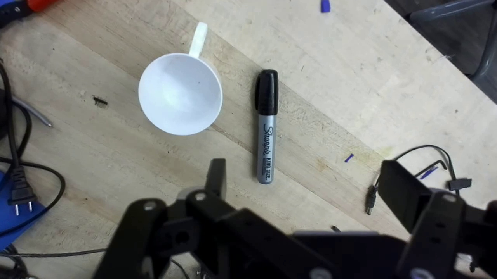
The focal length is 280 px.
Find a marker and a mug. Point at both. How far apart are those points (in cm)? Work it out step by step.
Marker: pixel (266, 87), depth ≈ 31.7 cm
Mug: pixel (180, 90), depth ≈ 32.5 cm
Difference across the image ≈ 9.8 cm
Depth difference = 32.5 - 31.7 = 0.8 cm
Distance = √(difference across the image² + depth difference²) = √(9.8² + 0.8²) = 9.8 cm
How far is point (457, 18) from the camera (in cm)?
121.9
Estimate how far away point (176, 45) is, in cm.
31.7
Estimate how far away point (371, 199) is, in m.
0.389
